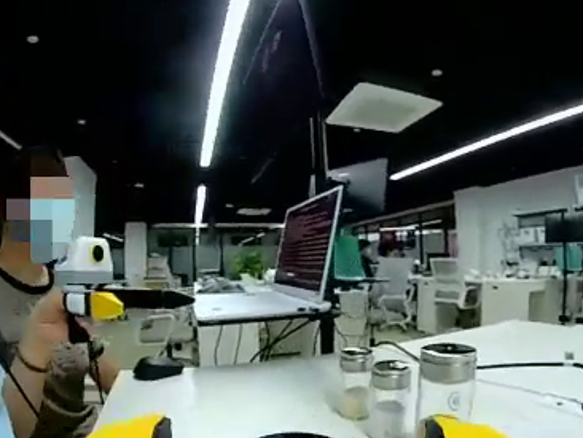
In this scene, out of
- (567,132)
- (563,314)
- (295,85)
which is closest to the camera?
(295,85)

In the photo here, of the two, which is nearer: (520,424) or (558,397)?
(520,424)

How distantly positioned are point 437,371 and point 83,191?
5316 millimetres

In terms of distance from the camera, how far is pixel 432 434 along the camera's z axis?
0.280 ft

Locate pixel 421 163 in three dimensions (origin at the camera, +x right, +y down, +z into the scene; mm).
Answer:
(1863, -854, 4600)

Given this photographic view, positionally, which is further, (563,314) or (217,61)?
(563,314)

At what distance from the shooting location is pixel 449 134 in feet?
13.380

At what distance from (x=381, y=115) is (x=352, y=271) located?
2.004m

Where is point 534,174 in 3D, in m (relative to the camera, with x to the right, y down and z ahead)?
(3.828, -0.870, 4.324)

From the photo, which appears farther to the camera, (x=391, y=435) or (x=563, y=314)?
(x=563, y=314)

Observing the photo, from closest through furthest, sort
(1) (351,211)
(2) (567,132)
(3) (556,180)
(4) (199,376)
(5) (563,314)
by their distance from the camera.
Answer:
(4) (199,376) → (1) (351,211) → (5) (563,314) → (2) (567,132) → (3) (556,180)

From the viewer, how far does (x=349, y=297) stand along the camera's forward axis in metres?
2.163

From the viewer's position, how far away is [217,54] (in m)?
2.583

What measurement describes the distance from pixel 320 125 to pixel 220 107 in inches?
102.15

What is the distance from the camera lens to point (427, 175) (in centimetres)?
532.4

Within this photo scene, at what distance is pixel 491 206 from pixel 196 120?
453.4 centimetres

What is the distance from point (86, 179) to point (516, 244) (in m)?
6.669

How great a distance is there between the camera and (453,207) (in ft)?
17.803

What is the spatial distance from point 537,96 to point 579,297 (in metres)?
2.962

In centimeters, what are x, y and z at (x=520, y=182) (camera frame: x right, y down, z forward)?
(363.3, -72.8, 449.1)

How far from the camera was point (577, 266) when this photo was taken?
8.579ft

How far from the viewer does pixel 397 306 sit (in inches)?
106.64

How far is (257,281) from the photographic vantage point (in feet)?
10.273
